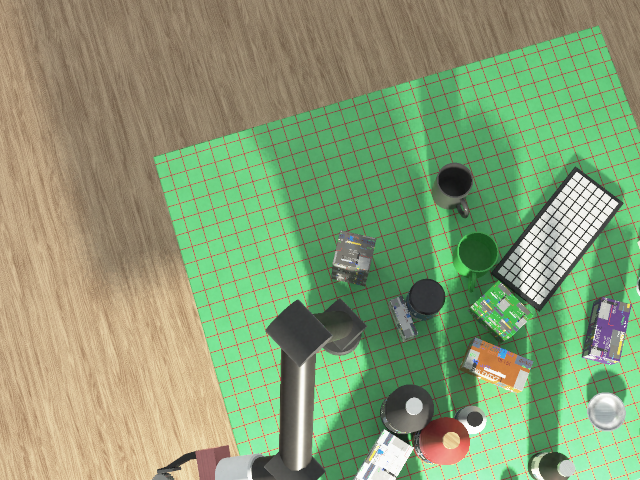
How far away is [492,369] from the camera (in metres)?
2.216

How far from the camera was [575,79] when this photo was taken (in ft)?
7.932

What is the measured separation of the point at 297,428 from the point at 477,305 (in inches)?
24.28

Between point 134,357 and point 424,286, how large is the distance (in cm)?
108.3

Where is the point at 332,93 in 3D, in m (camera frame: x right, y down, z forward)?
(0.036, -0.421, 3.142)

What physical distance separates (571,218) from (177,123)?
1.261 metres

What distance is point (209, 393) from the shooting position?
297.4cm

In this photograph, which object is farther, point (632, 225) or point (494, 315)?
point (632, 225)

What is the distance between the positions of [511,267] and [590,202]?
225mm

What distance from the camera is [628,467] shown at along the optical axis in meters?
2.253

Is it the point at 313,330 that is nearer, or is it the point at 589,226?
the point at 313,330

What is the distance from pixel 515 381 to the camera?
2.212 metres

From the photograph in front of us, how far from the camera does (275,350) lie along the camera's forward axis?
7.539ft

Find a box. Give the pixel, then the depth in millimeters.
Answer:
[402, 318], 2243 millimeters

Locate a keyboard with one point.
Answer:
(557,238)

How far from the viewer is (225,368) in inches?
90.16

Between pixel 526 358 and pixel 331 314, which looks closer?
pixel 331 314

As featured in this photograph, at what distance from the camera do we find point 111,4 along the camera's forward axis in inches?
125.72

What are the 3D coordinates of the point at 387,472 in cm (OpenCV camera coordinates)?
(13.5, 46.4, 218.3)
